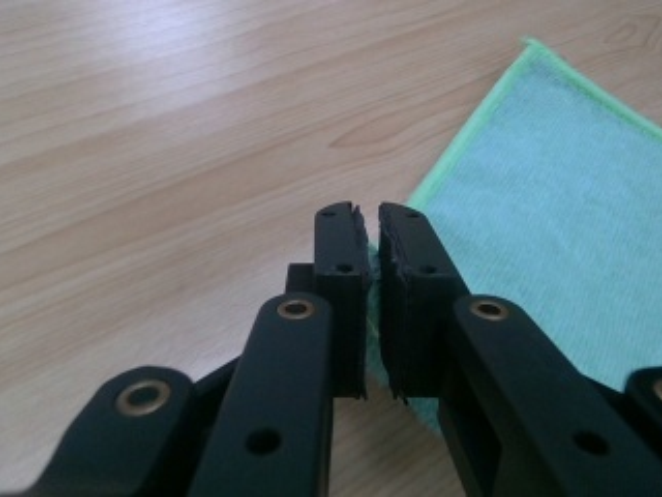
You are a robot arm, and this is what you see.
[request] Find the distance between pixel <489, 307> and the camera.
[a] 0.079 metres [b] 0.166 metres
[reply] a
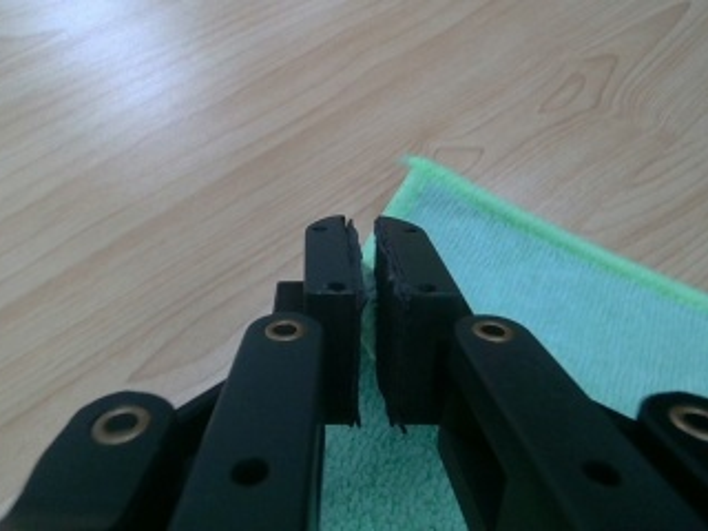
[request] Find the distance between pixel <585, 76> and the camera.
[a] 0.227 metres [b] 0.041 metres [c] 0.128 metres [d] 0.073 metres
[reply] a
